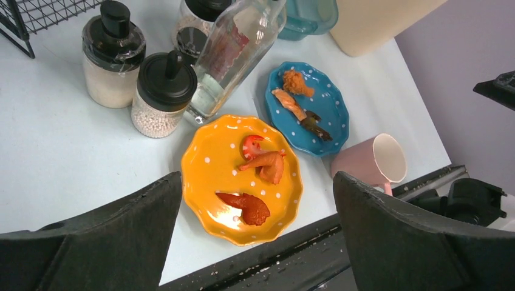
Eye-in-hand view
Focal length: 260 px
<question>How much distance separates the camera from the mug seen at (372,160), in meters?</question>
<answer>0.406m.</answer>
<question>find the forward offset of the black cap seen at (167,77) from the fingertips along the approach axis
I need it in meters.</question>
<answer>0.152m.</answer>
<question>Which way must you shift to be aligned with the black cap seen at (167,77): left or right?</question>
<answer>Left.</answer>
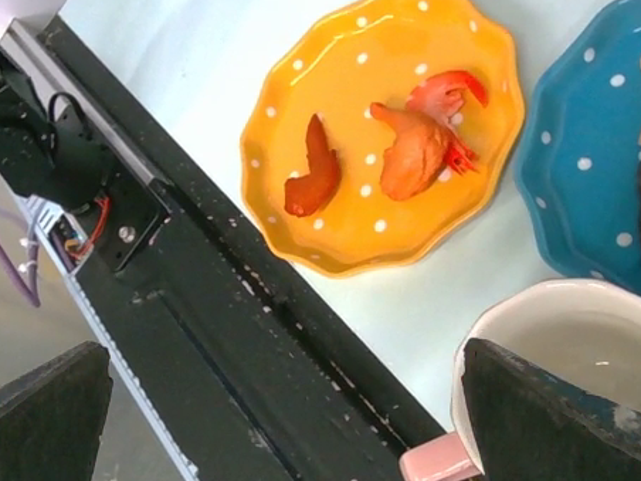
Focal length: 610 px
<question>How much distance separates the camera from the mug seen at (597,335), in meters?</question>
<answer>0.236m.</answer>
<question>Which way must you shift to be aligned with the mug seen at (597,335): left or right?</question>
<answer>Right.</answer>
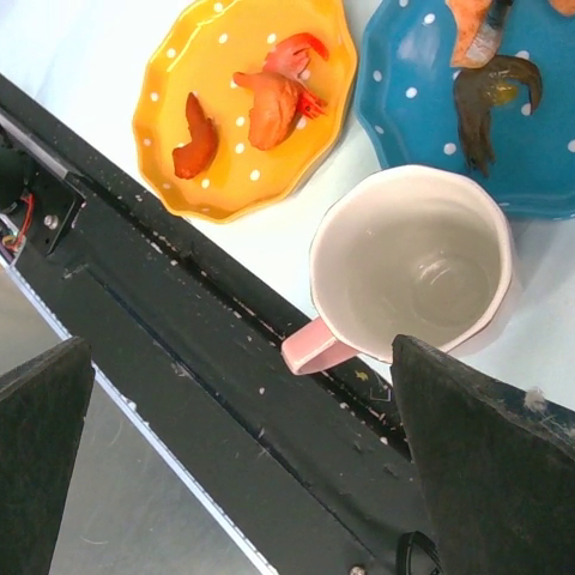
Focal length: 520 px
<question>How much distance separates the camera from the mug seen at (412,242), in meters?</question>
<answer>0.278m.</answer>
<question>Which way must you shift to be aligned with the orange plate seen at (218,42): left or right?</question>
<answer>Left.</answer>
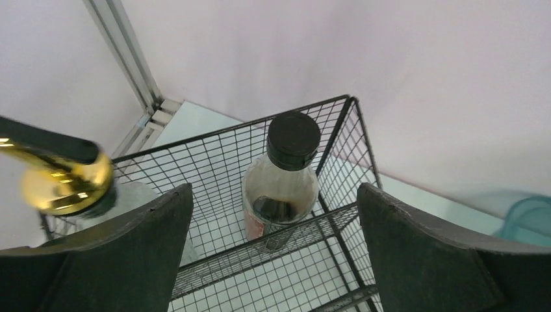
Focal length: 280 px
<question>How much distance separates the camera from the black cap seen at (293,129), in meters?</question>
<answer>0.164m.</answer>
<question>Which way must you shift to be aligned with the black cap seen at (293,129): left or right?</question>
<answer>Right.</answer>
